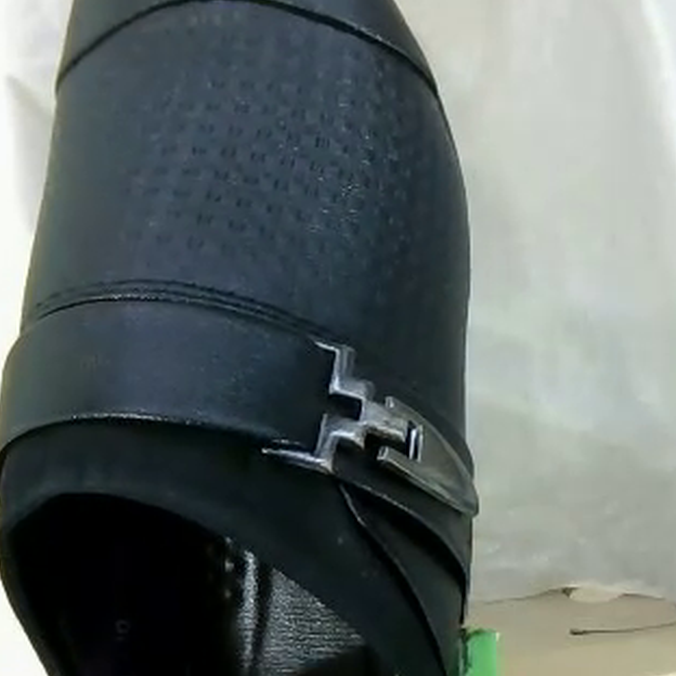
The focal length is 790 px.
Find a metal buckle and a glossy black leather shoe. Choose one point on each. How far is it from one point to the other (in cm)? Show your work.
Metal buckle: at (414, 449), depth ≈ 12.6 cm
Glossy black leather shoe: at (235, 477), depth ≈ 10.7 cm
Gap across the image ≈ 2.6 cm
Depth gap = 12.6 − 10.7 = 1.9 cm
Total distance = √(gap across the image² + depth gap²) = √(2.6² + 1.9²) = 3.2 cm
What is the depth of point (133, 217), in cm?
12.1
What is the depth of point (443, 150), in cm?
15.3
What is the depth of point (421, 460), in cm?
12.6
